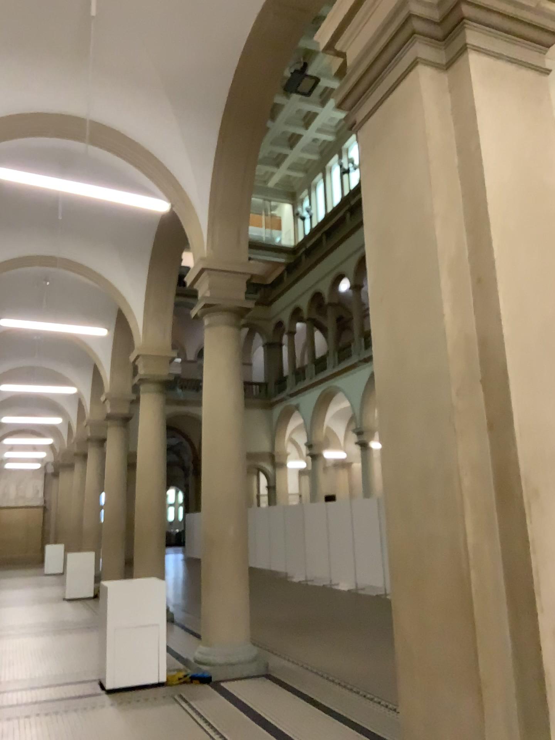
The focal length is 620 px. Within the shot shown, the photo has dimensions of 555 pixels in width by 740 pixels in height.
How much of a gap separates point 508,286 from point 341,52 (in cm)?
204

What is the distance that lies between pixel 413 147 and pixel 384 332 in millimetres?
979

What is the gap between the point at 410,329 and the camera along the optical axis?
3.18 metres

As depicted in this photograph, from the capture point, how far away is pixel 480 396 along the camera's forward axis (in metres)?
2.85

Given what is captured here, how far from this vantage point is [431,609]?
2.90 m

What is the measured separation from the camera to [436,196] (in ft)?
10.3

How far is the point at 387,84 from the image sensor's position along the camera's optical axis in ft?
11.6

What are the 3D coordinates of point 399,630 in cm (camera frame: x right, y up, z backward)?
(59, -128, -304)

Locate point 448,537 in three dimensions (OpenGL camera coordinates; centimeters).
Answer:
(77, -77, -284)

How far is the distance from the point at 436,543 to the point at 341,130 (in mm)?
2603

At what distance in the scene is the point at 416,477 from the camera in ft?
10.1

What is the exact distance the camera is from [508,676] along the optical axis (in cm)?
257

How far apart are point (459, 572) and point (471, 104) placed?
2288 millimetres

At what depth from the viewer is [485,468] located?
9.05 feet

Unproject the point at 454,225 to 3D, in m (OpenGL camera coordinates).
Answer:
(0.88, 0.71, -3.11)

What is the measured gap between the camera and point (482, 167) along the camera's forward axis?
3.09 metres
